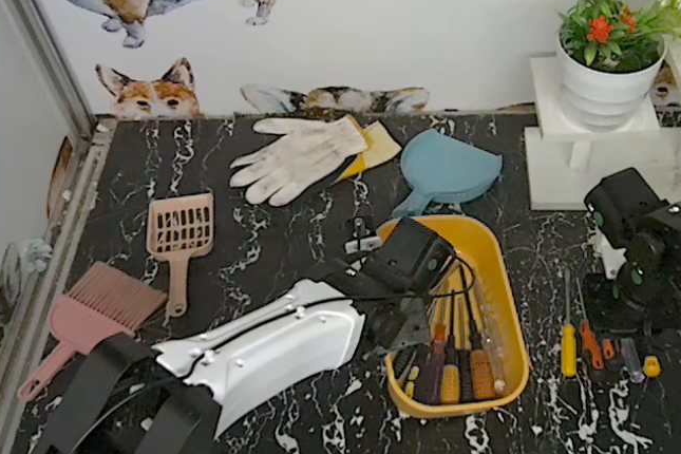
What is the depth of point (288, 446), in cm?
90.7
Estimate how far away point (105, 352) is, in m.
0.49
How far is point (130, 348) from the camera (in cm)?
50.1
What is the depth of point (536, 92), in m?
1.05
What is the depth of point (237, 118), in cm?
126.4
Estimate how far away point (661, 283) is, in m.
0.75
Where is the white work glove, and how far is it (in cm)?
(278, 171), 113.9 cm
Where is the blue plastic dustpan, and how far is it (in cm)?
(441, 170), 117.7 cm
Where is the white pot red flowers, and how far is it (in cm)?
(610, 53), 89.0 cm
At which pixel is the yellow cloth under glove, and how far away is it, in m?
(380, 147), 1.189 m
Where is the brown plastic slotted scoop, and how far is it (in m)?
(176, 228), 1.106 m
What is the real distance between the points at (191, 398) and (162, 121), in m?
0.85
